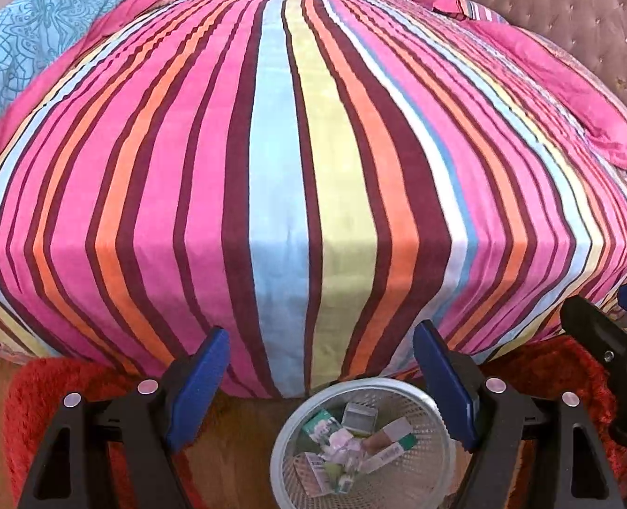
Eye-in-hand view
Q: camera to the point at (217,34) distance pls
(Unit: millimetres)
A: Roughly 283 mm.
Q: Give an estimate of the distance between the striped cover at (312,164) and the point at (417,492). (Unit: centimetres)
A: Roughly 46.3 cm.
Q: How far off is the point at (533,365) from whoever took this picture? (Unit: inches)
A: Roughly 11.6 in.
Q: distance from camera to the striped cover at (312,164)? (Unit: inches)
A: Roughly 6.5 in.
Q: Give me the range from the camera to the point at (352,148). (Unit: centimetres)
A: Roughly 17.5 cm.
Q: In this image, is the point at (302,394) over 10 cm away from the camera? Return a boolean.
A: True
